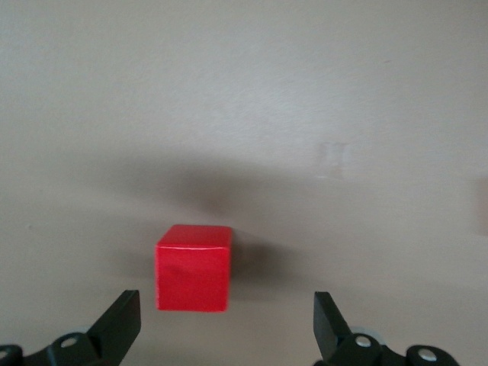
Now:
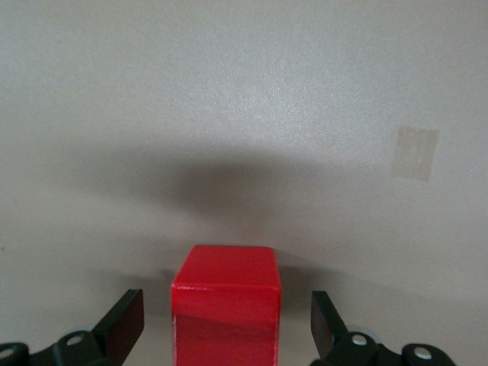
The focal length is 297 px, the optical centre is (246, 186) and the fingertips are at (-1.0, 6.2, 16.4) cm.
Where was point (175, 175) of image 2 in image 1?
[160, 174]
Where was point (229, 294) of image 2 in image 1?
[194, 252]
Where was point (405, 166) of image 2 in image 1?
[325, 168]
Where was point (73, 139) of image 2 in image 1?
[85, 146]
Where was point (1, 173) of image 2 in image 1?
[30, 170]
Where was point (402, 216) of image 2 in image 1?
[325, 205]
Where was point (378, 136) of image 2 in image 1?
[305, 147]
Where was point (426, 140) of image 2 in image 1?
[339, 150]
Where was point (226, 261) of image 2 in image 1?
[196, 233]
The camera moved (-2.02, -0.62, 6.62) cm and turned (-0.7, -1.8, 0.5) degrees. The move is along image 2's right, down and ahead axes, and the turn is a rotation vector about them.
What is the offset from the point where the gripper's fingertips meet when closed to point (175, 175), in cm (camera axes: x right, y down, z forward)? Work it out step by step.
Same point in image 1: (160, 174)
Lens distortion: small
Without the rotation = (160, 174) rotated by (0.7, 1.8, -0.5) degrees = (170, 171)
Disparity in x = 170 - 175 = -5 px, too small to triangulate
Depth ≈ 16.9 cm
Right of the camera = (x - centre x) · depth / focal length = (175 - 246) · 16.9 / 297 = -4.0 cm
Down from the camera = (y - centre y) · depth / focal length = (175 - 186) · 16.9 / 297 = -0.6 cm
From the fingertips = (right, down, depth) - fingertips = (-4.0, -0.6, 16.9) - (-1.0, 6.2, 16.4) = (-3.0, -6.8, 0.5) cm
Would the fingertips close on that exact spot? no
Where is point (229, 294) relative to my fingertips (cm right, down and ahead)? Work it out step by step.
Same point in image 1: (194, 252)
Lens distortion: small
Without the rotation = (194, 252) rotated by (0.7, 1.8, -0.5) degrees = (204, 248)
Disparity in y = 248 - 294 = -46 px
Pixels from centre = 248 - 186 = 62 px
Depth = (focal length · move down - pixels from centre · move ahead) / disparity = (297 · (-0.62) - 62 · 6.62) / (-46) = (-184.14 - 410.44) / (-46) = -594.58 / (-46) = 12.9 cm
Right of the camera = (x - centre x) · depth / focal length = (229 - 246) · 12.9 / 297 = -0.7 cm
Down from the camera = (y - centre y) · depth / focal length = (294 - 186) · 12.9 / 297 = 4.7 cm
From the fingertips = (right, down, depth) - fingertips = (-0.7, 4.7, 12.9) - (-1.0, 6.2, 16.4) = (0.3, -1.5, -3.5) cm
Would the fingertips close on that exact spot? maybe
